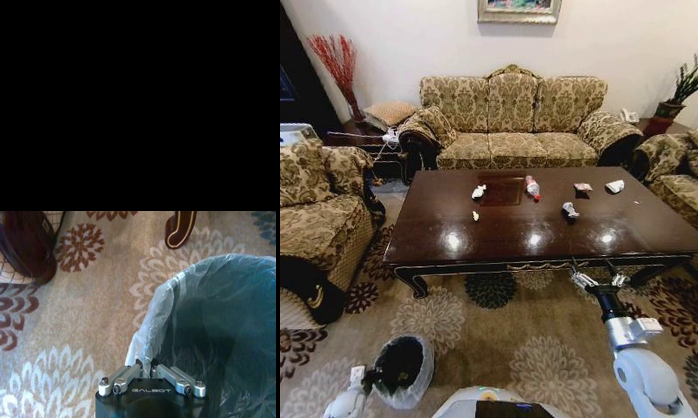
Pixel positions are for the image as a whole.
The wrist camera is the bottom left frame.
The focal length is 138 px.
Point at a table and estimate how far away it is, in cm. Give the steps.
Position in the image: (179, 228)
Edge pixels: (165, 227), (191, 231)
Size in pixels = √((191 - 165)² + (231 - 227)²) = 26 px
Real size ≈ 9.2 cm
Distance from the camera = focal length · real size / size in pixels = 138 · 9.2 / 26 = 48.8 cm
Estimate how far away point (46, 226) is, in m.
0.526
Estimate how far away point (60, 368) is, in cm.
42.5
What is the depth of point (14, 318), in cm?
50.6
